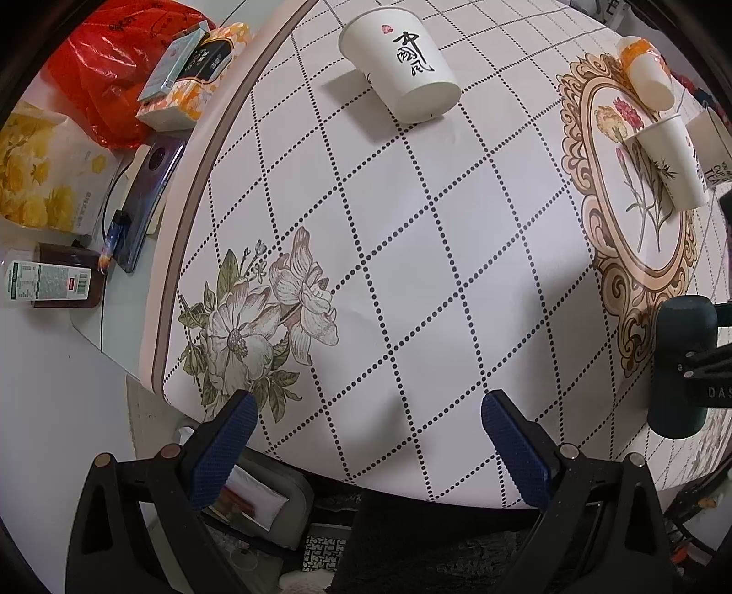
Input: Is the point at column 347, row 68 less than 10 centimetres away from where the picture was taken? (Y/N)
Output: N
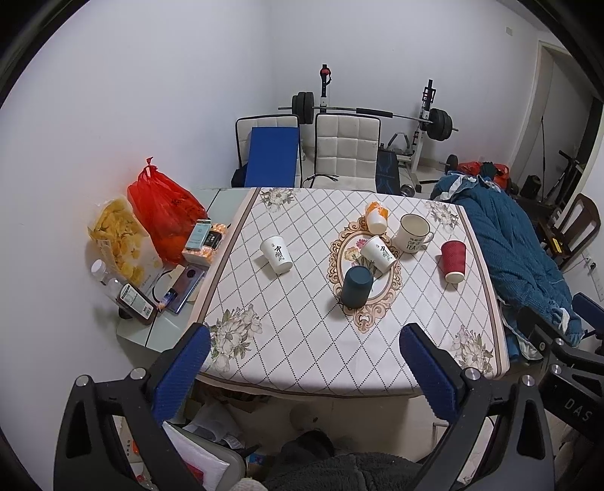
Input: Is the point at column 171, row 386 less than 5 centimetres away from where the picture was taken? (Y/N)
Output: N
